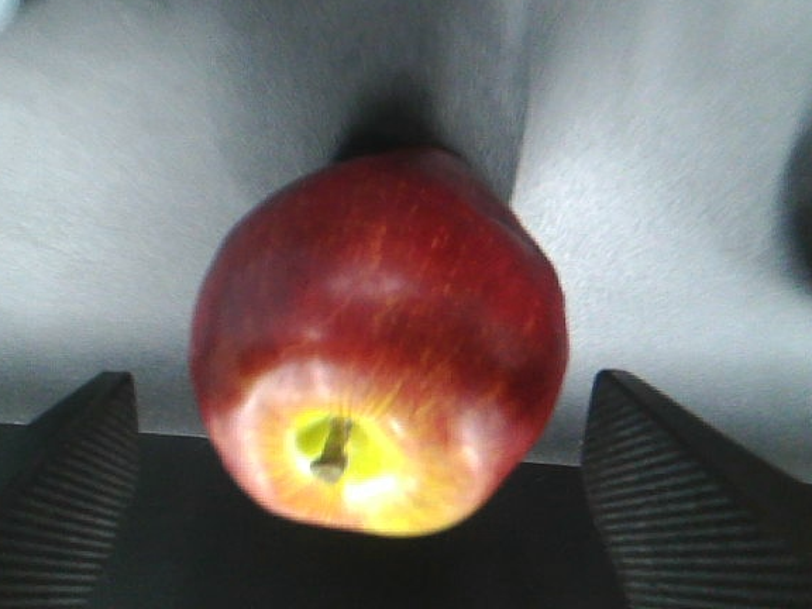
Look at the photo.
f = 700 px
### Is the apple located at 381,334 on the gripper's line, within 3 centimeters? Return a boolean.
true

